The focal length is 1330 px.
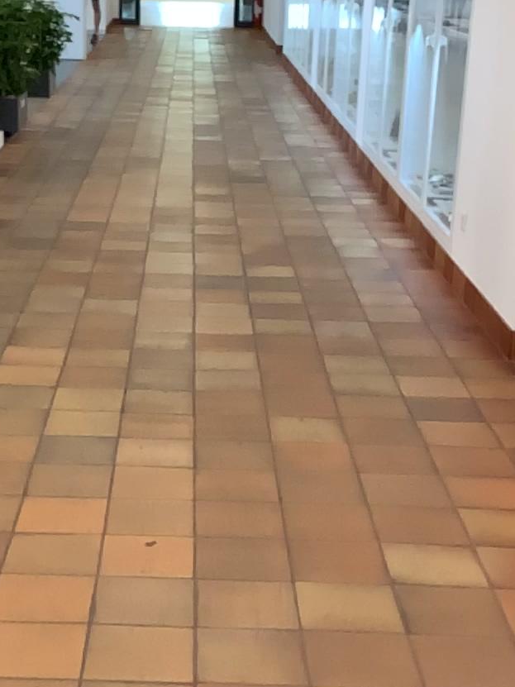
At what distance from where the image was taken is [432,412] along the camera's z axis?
4.70 metres

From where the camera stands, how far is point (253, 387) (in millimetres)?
4877

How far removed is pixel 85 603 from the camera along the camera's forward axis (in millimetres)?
3252

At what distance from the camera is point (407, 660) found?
3063 millimetres

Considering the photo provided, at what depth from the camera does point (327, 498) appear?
394 centimetres

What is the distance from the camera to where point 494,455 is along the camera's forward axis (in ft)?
14.2

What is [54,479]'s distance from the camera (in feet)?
13.1

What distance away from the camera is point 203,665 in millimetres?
2997
